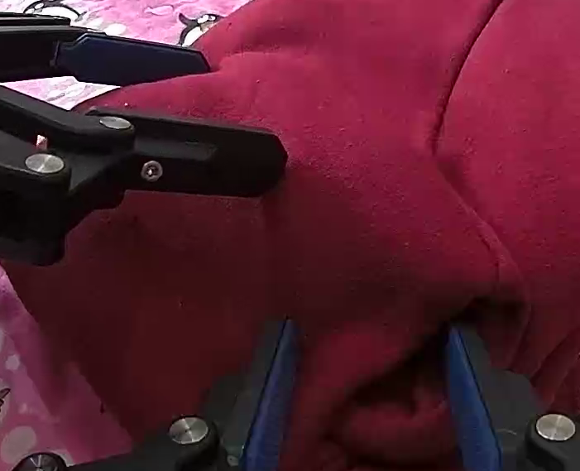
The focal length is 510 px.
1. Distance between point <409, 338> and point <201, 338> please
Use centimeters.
5.1
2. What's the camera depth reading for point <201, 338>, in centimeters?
12.6
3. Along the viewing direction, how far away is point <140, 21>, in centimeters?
28.9
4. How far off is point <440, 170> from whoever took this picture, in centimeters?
13.6
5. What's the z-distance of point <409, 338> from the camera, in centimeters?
11.3
